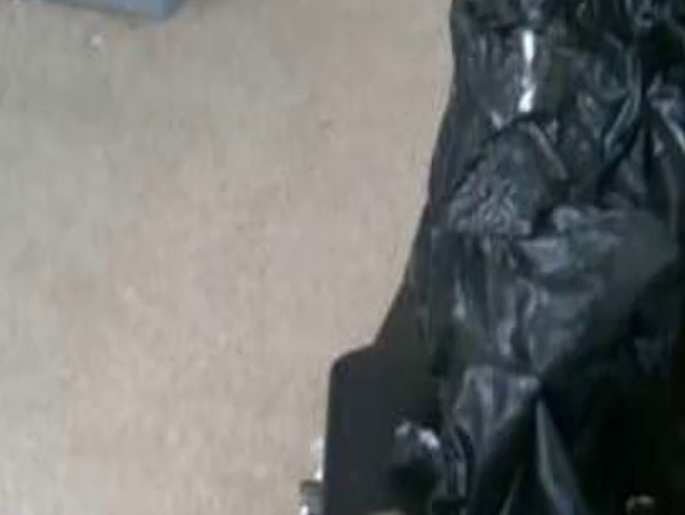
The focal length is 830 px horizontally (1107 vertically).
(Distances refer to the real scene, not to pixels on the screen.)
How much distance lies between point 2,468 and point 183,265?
15.4cm

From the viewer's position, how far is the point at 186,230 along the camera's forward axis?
1.948 ft

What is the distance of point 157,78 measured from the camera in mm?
672

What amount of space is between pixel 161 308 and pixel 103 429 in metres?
0.075

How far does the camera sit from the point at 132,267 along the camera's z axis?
23.11 inches

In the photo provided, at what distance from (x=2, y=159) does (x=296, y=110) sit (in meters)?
0.237

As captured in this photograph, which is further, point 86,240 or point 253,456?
point 86,240

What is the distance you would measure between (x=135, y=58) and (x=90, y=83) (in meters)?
0.040

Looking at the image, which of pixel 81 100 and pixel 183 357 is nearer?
pixel 183 357

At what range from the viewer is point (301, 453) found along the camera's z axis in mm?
491

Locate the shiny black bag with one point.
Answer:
(552, 240)

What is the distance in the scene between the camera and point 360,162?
1.954 feet

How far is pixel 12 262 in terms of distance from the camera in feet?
1.994

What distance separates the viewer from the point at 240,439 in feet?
1.664

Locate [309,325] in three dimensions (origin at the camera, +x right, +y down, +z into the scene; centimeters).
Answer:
(-2.2, 3.4, 53.7)

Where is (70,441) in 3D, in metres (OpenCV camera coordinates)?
(-0.176, 0.089, 0.529)

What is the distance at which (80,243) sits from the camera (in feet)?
1.987
